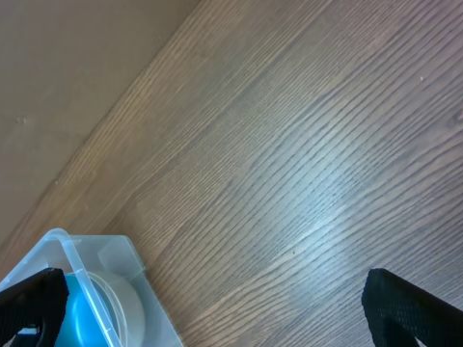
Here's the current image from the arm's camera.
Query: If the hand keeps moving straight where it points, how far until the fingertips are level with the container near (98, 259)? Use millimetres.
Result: approximately 315 millimetres
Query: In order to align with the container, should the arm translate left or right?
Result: left
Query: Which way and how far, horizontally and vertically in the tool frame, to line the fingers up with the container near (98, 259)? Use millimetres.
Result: left 177 millimetres, down 256 millimetres
